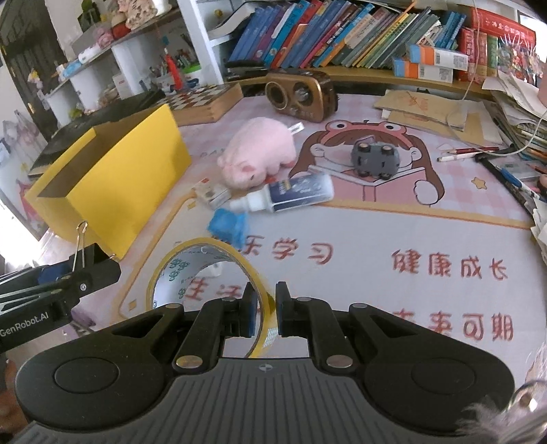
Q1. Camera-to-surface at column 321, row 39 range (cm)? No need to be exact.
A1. ~48 cm

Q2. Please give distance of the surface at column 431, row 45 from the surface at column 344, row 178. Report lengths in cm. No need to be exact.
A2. ~45 cm

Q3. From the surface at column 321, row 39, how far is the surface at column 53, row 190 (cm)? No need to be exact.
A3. ~67 cm

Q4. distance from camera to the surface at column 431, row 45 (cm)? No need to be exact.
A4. ~37 cm

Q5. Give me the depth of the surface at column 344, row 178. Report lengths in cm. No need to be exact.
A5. ~31 cm

